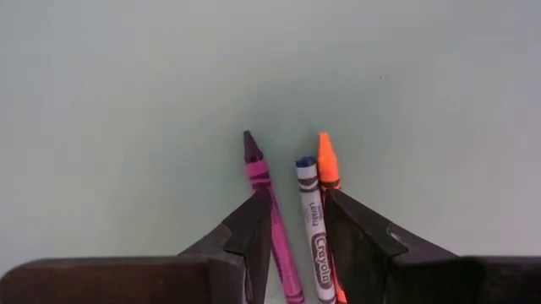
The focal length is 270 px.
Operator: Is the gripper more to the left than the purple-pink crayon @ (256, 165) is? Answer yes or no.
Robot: No
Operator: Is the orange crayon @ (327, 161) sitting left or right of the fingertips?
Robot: Right
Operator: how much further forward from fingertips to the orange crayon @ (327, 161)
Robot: Approximately 2.9 cm
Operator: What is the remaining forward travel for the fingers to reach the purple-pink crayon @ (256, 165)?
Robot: Approximately 2.8 cm
